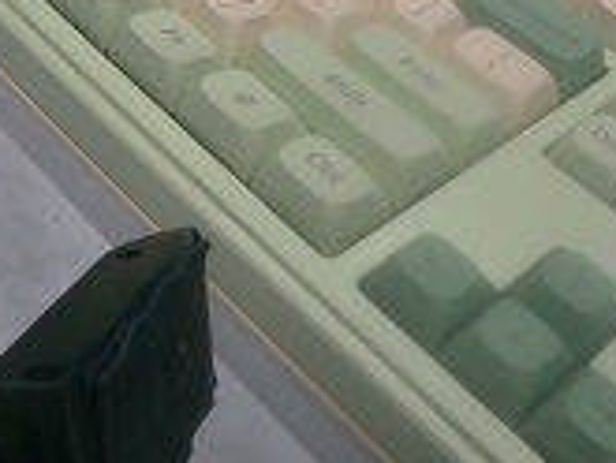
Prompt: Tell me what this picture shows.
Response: A close-up of the corner of a pale green keyboard with green and cream-pink keys, with a dark gripper finger beside it.

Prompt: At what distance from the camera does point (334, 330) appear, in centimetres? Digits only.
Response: 14.0

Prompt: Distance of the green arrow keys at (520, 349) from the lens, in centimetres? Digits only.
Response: 13.1

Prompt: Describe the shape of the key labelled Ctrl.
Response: Roughly square with rounded corners

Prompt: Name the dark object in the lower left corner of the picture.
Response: It looks like a dark gripper finger with a rough, angular tip.

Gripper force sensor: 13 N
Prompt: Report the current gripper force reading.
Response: 13 N

